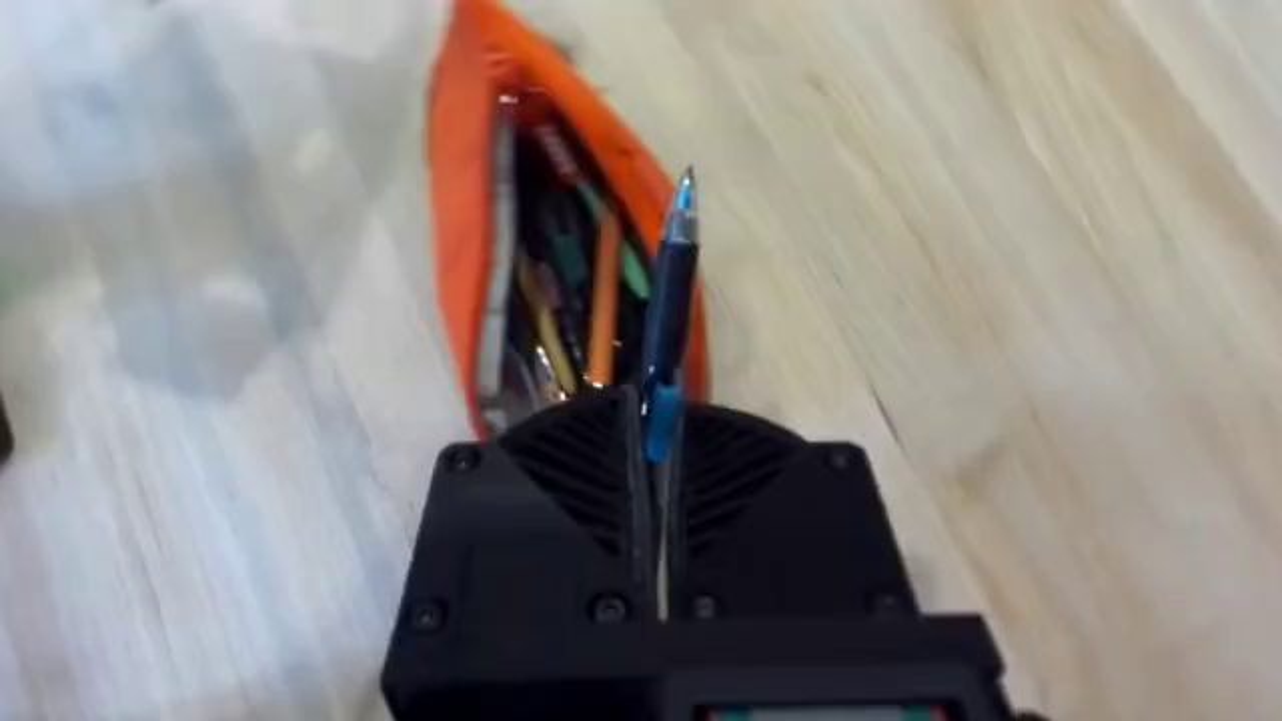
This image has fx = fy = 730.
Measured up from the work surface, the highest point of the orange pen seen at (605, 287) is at 0.050 meters.
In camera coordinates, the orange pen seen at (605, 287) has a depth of 0.318 meters.
